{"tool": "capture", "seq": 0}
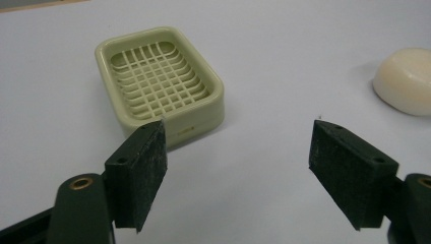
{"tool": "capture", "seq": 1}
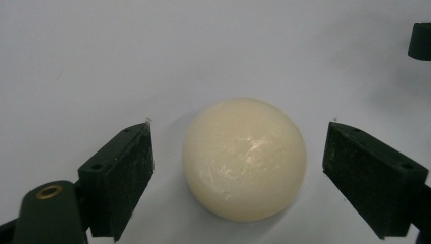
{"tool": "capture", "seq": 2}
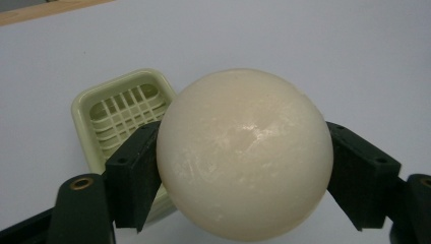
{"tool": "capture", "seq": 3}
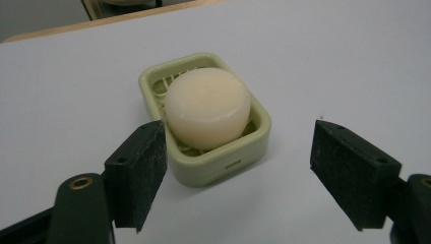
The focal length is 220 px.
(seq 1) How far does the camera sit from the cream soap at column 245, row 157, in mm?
Estimated at 106 mm.

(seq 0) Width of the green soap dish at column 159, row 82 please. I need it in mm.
83 mm, roughly.

